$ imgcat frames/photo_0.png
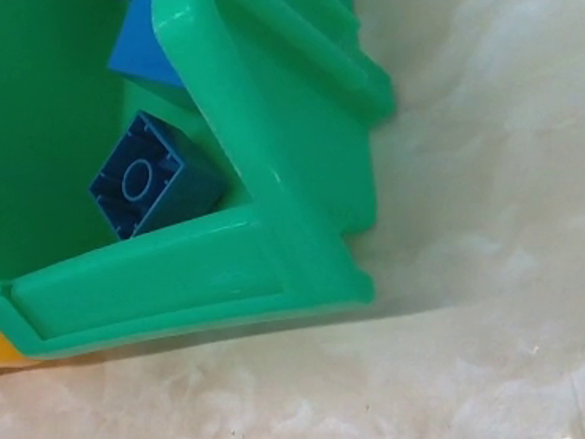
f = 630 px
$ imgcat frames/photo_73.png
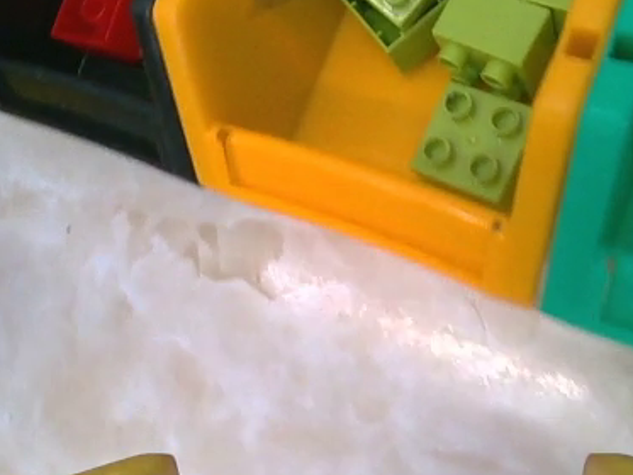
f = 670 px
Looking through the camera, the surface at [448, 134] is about 20.8 cm away.
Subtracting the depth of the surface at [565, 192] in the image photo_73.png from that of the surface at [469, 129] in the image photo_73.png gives 5.8 cm.
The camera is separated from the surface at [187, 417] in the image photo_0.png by 18.5 cm.
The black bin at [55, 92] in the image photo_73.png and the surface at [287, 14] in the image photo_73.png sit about 9.7 cm from each other.
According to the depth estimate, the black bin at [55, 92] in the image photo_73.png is 26.1 cm from the camera.
